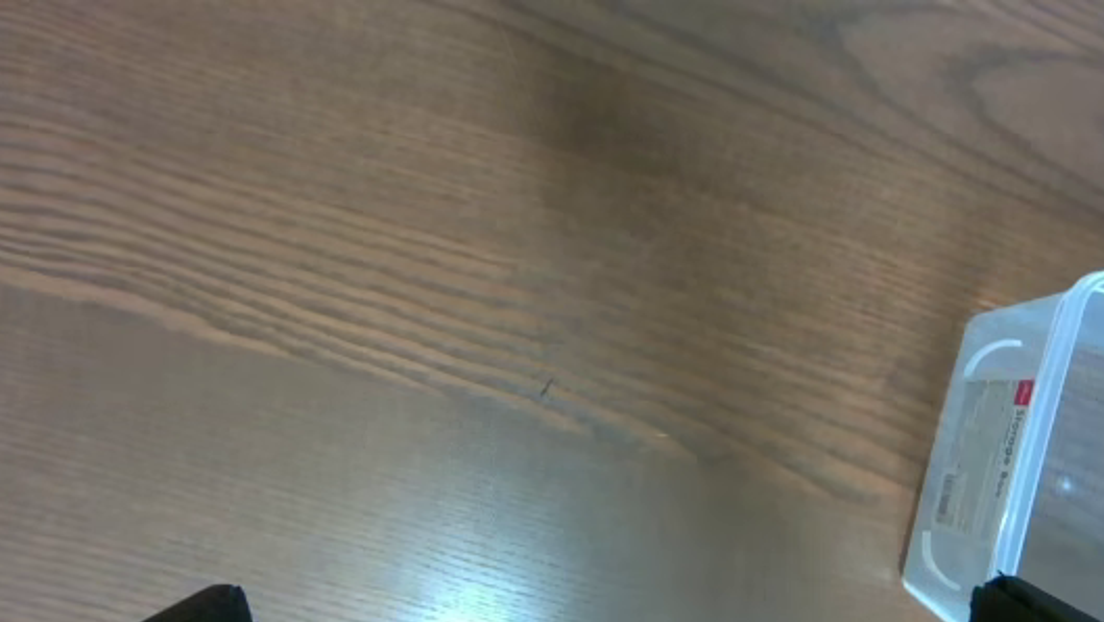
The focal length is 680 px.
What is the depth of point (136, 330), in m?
0.338
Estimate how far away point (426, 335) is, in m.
0.354
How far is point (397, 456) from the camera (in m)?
0.352
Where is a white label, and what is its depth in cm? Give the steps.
Pixel: (979, 468)
Endpoints: (963, 533), (1001, 381)
Size in pixels = √((1001 - 963)² + (533 - 381)²) = 157 px
True size ≈ 7.5 cm
Distance from the camera = focal length · true size / size in pixels = 680 · 7.5 / 157 = 32.5 cm
